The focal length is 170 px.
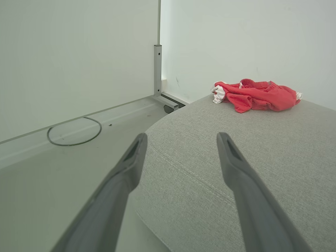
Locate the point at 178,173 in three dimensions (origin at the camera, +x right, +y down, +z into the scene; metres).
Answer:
(0.018, 0.086, 0.298)

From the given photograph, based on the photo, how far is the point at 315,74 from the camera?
59.0cm

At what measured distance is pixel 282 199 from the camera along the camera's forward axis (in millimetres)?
221

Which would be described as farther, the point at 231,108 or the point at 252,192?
the point at 231,108

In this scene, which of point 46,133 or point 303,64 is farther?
point 46,133

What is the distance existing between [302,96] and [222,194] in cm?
63.9

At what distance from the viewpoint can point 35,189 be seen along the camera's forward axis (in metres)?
0.56

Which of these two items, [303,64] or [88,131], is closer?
[303,64]

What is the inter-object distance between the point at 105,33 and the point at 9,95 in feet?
1.43

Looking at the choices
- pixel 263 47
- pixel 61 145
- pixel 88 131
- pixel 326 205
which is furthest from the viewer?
pixel 88 131

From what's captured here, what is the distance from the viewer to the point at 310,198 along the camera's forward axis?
0.21 m

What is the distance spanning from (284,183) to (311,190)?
0.120 feet

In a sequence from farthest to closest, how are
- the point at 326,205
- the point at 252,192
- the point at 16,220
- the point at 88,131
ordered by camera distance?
the point at 88,131, the point at 16,220, the point at 326,205, the point at 252,192

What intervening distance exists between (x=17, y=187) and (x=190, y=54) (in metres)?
0.94

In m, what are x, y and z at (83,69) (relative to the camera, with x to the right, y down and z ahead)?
(-0.359, -0.240, 0.752)

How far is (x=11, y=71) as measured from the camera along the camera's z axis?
59.4 cm

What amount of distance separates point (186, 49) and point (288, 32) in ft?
1.62

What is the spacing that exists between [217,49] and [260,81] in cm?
26.1

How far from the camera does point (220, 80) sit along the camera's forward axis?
2.841 ft

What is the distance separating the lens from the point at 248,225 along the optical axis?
0.06 metres

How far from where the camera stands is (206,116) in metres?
0.39

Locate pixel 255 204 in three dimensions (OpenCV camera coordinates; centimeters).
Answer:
(3.3, 3.0, 6.0)

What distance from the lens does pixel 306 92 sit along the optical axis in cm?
62.6
